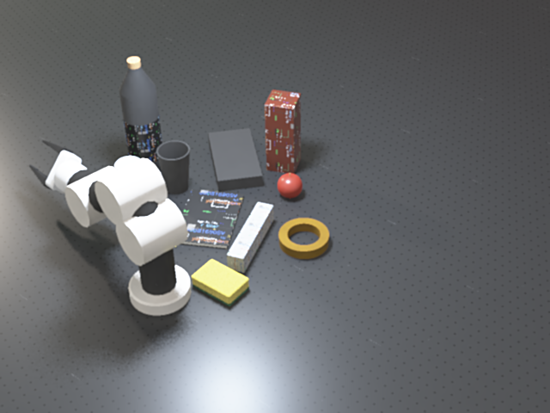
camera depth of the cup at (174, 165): 2.17 m.
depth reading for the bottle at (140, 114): 2.18 m.
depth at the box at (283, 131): 2.22 m.
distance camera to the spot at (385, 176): 2.28 m.
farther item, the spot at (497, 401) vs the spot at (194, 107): The spot at (194, 107).
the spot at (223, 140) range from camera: 2.35 m.
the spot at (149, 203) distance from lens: 1.83 m.
